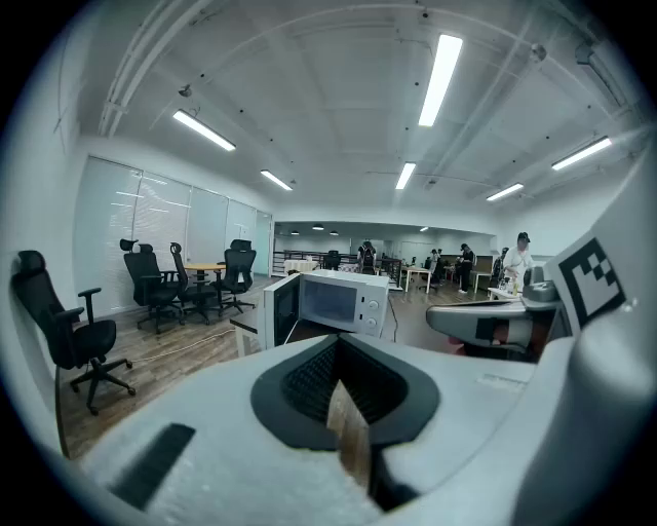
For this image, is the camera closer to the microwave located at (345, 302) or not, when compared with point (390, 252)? yes
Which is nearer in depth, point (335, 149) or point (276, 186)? point (335, 149)
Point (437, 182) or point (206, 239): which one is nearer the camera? point (206, 239)
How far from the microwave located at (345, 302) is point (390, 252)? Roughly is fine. about 5.5 meters
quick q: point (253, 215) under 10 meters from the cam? yes
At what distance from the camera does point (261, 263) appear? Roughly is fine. about 5.2 meters
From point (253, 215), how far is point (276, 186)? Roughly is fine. about 1.4 meters
